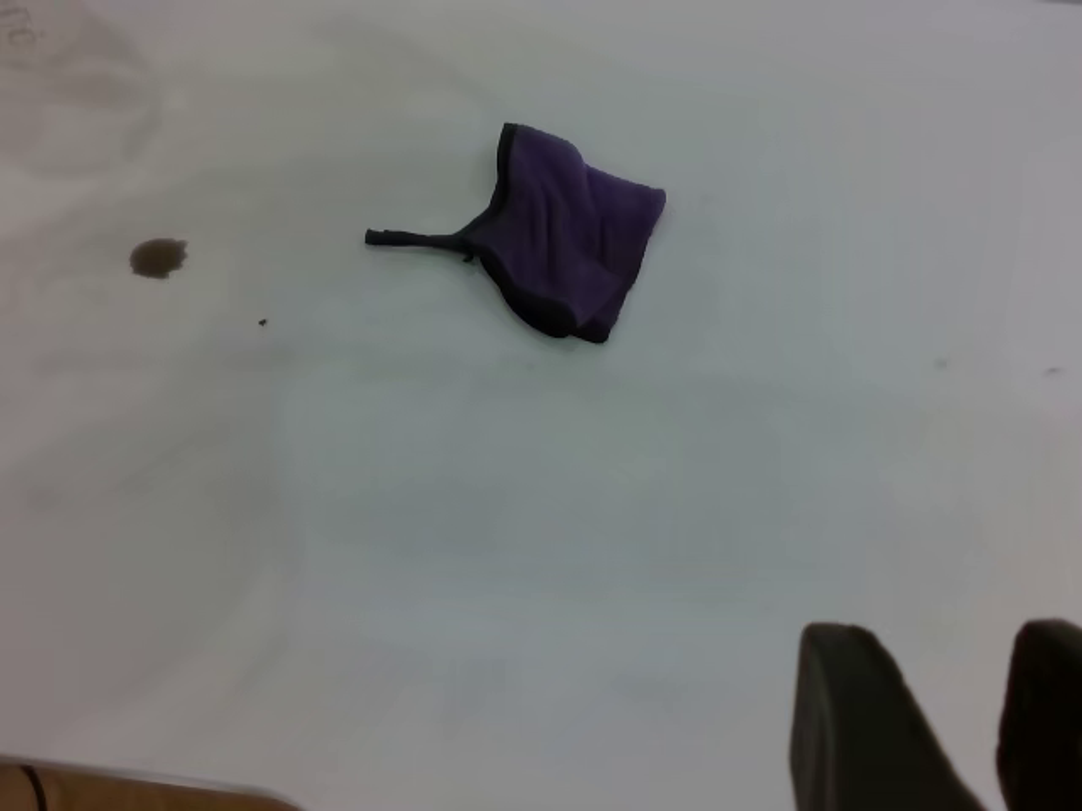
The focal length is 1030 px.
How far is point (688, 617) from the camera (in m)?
0.495
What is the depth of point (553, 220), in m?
0.612
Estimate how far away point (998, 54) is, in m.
0.704
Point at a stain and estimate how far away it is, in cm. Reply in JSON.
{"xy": [156, 257], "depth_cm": 61.6}
